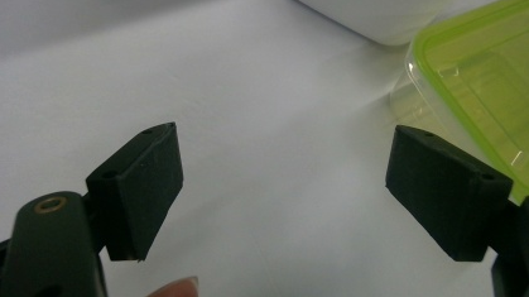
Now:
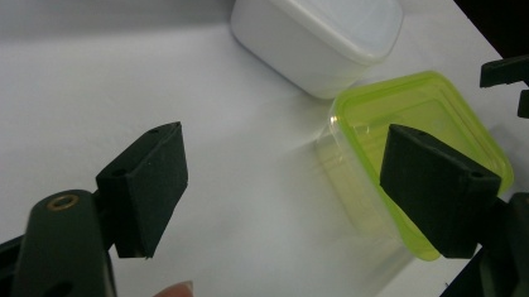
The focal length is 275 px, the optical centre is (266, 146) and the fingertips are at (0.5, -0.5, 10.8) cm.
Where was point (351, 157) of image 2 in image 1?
[438, 106]
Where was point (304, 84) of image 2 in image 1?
[370, 31]
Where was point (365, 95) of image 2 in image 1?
[450, 30]
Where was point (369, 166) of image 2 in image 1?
[461, 114]
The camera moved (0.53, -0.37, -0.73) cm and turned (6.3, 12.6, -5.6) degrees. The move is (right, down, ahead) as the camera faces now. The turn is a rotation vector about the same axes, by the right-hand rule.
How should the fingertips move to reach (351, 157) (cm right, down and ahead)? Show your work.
Same point in image 1: (438, 106)
Lens distortion: small, but the parallax is too slight for a reliable depth
Depth ≈ 16.6 cm
Right of the camera = (x − centre x) × depth / focal length = (351 − 266) × 16.6 / 275 = 5.1 cm
Down from the camera = (y − centre y) × depth / focal length = (157 − 146) × 16.6 / 275 = 0.7 cm
Offset = (right, down, depth) − fingertips = (5.1, 0.7, 16.6) − (0.5, -0.5, 10.8) = (4.6, 1.2, 5.8) cm
Would the fingertips close on that exact spot? no
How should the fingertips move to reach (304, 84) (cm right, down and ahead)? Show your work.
Same point in image 1: (370, 31)
Lens distortion: small
Corrected for the turn = (370, 31) rotated by (-6.3, -12.6, 5.6) degrees = (311, 77)
Shift in x = 311 − 304 = 7 px, too small to triangulate
Depth ≈ 22.7 cm
Right of the camera = (x − centre x) × depth / focal length = (304 − 266) × 22.7 / 275 = 3.1 cm
Down from the camera = (y − centre y) × depth / focal length = (84 − 146) × 22.7 / 275 = -5.1 cm
Offset = (right, down, depth) − fingertips = (3.1, -5.1, 22.7) − (0.5, -0.5, 10.8) = (2.6, -4.6, 11.9) cm
Would the fingertips close on that exact spot? no
